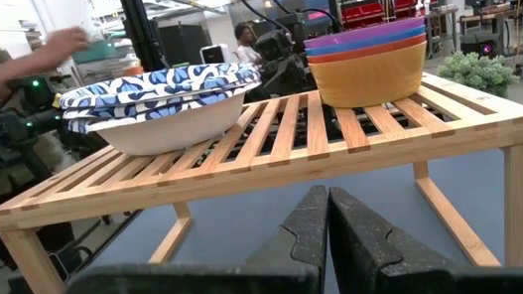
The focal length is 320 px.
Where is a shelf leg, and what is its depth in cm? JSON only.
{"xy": [522, 153], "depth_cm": 20.8}
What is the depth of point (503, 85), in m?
0.623
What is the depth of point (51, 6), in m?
3.373
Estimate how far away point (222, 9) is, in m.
4.359
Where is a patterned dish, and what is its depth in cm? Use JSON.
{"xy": [133, 91], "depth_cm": 25.5}
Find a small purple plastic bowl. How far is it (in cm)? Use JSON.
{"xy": [407, 24], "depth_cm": 26.9}
